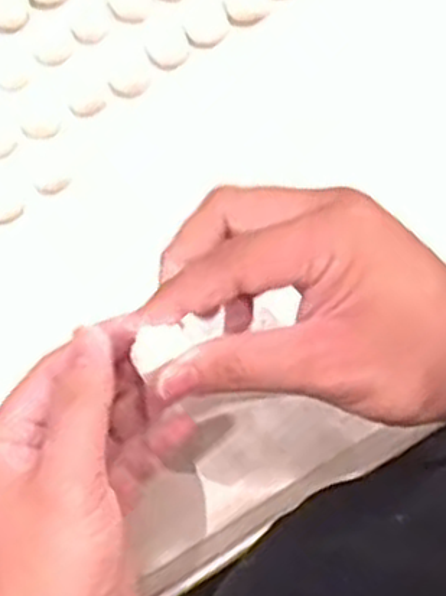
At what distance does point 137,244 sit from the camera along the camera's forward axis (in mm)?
510

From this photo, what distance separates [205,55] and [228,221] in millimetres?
185

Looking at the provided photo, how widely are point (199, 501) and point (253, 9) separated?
269 mm

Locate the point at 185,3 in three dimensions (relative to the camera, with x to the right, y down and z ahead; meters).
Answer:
(-0.022, -0.164, 0.543)

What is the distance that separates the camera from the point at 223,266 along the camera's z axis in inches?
14.45

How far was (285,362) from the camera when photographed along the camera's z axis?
36.3 centimetres

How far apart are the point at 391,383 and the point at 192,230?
3.87 inches

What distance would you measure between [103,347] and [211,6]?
25.9 cm

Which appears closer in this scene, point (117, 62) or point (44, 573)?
point (44, 573)

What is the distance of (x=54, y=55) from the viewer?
533 mm

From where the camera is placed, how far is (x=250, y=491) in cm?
47.5

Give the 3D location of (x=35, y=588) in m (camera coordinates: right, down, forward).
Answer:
(-0.064, 0.099, 0.325)

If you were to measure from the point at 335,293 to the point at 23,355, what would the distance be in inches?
7.76

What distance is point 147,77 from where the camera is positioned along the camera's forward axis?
53.3cm

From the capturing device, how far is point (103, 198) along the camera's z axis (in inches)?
20.26

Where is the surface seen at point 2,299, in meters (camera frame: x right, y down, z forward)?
(-0.116, 0.001, 0.499)

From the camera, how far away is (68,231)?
1.674ft

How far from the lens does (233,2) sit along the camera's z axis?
544 millimetres

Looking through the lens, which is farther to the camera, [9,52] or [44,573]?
[9,52]

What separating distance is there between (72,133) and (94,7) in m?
0.076
